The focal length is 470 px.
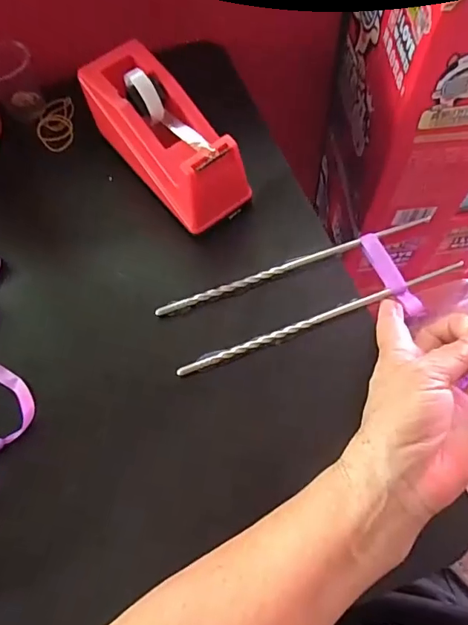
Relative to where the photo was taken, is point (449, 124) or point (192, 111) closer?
point (192, 111)

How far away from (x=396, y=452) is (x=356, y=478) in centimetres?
2.6

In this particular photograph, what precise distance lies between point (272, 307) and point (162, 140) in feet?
0.485

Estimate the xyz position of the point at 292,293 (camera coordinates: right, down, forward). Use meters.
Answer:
(0.044, -0.014, 0.357)

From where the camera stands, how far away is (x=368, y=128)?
49.1cm

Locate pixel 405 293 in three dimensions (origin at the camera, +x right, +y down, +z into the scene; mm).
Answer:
(126, -14, 347)

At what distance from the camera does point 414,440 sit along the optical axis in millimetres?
249

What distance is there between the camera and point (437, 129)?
0.421 metres

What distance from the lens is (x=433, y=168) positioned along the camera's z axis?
18.04 inches

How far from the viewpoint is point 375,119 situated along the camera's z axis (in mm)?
465

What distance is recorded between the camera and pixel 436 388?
0.258 meters

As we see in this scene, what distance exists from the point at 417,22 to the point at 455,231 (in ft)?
1.092

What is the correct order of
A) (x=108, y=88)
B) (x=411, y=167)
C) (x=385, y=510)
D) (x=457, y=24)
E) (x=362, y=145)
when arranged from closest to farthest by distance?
(x=385, y=510)
(x=457, y=24)
(x=108, y=88)
(x=411, y=167)
(x=362, y=145)

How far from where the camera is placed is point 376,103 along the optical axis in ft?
1.507

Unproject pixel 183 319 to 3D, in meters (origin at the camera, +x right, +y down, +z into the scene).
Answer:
(-0.037, 0.005, 0.353)

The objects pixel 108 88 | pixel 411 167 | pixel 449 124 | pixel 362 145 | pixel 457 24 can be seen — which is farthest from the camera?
pixel 362 145

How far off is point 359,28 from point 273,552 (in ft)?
1.608

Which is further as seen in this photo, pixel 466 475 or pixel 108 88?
pixel 108 88

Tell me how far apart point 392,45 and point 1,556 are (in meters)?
0.480

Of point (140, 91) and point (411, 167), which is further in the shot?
point (411, 167)

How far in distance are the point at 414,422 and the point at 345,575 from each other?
0.281ft

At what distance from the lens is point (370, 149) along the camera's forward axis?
488 mm

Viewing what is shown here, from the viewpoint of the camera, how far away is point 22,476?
316mm
